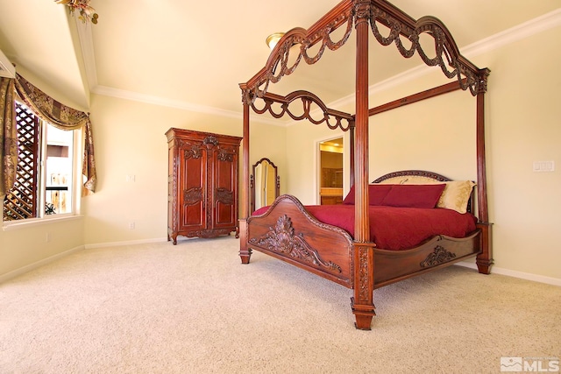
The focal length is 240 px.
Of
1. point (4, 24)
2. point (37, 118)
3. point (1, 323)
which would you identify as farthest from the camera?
point (37, 118)

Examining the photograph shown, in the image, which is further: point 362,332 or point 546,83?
point 546,83

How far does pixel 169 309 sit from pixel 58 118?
3.12 meters

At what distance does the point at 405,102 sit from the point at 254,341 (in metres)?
3.52

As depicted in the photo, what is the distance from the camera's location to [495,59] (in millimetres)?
2752

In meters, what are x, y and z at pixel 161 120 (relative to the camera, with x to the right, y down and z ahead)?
(-2.20, -1.23, 4.52)

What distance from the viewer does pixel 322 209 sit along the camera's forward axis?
2250 millimetres

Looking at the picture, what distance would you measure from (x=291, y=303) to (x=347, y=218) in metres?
0.80

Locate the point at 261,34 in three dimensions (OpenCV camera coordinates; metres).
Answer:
(-0.21, -1.68, 2.70)

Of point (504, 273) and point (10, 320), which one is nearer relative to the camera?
point (10, 320)

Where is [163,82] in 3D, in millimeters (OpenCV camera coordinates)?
(-1858, -1657, 3883)

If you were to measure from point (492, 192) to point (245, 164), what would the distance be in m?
2.85

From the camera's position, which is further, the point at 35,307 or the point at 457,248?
the point at 457,248

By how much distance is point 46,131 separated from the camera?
10.8 ft

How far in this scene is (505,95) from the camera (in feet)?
8.71

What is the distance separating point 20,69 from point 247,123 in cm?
260

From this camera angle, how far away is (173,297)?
2.01 meters

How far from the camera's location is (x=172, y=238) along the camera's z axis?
4.24 meters

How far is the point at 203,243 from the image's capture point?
429 cm

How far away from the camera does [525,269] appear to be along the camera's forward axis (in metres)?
2.49

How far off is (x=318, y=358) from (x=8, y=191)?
331cm

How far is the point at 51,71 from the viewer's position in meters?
2.86

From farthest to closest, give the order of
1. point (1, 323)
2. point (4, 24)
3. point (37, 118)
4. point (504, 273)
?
point (37, 118) > point (504, 273) > point (4, 24) > point (1, 323)
